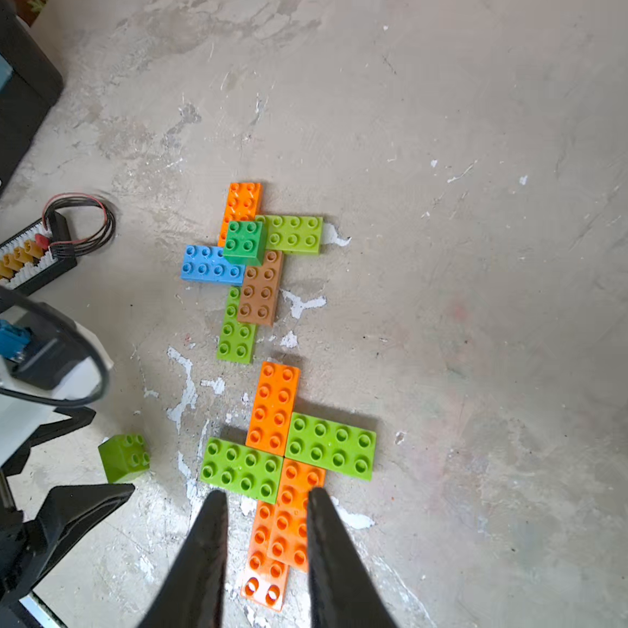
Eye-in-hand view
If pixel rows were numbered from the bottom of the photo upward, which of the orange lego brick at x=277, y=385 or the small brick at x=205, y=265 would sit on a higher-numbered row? The small brick.
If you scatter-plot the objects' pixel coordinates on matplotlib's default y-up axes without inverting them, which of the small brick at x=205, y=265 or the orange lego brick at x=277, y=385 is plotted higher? The orange lego brick.
